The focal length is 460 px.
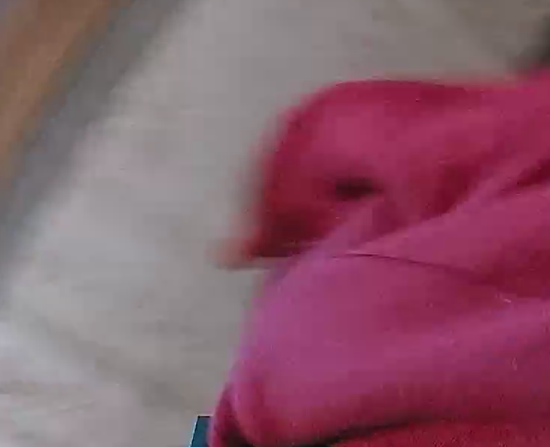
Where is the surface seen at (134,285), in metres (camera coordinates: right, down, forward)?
(-0.171, 0.072, 0.544)

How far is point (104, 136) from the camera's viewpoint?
0.487 meters

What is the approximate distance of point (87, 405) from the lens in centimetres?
58.4

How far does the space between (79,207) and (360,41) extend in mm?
369

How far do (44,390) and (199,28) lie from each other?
517 millimetres

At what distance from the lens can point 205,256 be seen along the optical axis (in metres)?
0.542

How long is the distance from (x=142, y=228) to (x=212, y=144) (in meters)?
0.126

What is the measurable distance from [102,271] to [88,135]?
0.166 meters

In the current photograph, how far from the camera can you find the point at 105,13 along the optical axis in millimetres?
444

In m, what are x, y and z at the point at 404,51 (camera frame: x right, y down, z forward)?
(0.147, -0.200, 0.492)

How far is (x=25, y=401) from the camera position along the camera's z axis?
0.568 m

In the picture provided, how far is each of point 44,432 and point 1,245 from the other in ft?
0.983

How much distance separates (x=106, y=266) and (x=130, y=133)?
16.4cm

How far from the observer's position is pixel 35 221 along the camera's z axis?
0.504 meters

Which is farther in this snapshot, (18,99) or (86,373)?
(86,373)

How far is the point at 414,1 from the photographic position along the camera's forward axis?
1.557 feet

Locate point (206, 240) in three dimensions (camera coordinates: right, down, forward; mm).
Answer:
(-79, 19, 537)

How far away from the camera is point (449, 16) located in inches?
18.92

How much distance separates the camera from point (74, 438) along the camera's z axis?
594mm
